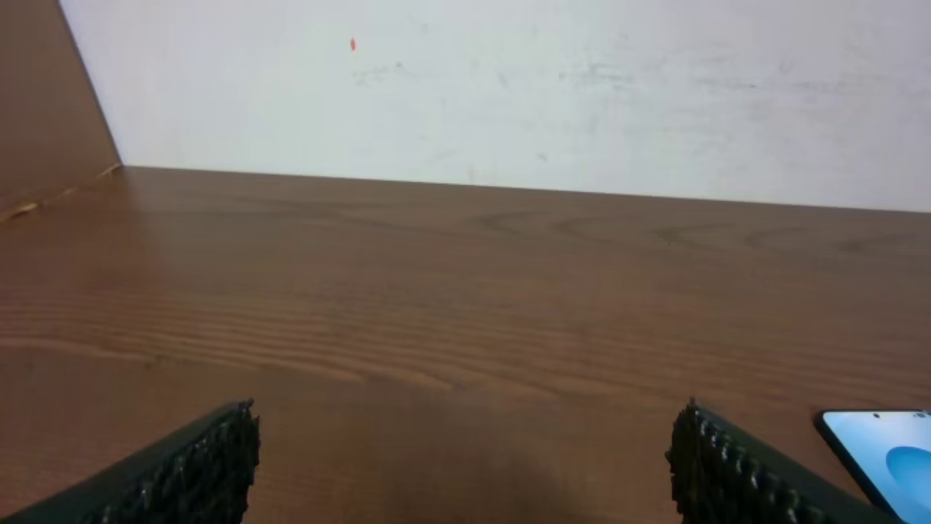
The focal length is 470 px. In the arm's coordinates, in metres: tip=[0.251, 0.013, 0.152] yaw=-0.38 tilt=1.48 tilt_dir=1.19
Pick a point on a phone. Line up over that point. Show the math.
Phone: at (877, 438)
Going straight down, the gripper lands: below the image
Offset right in the image ~ 0.254 m
Offset up in the image ~ 0.124 m
Image right, in the arm's axes = (cos(yaw), sin(yaw)) = (cos(-0.38), sin(-0.38)) = (0.929, -0.371)
Image up, in the arm's axes = (-sin(yaw), cos(yaw)) = (0.371, 0.929)
Move = offset right * image right + offset up * image up = 0.254 * (0.929, -0.371) + 0.124 * (0.371, 0.929) = (0.282, 0.021) m
Goal = tip + move = (0.251, 0.013) + (0.282, 0.021) = (0.533, 0.034) m
Distance to move = sqrt(0.282**2 + 0.021**2) = 0.283 m
Lined up to begin with (within 0.02 m)? 0.283 >= 0.02, so no
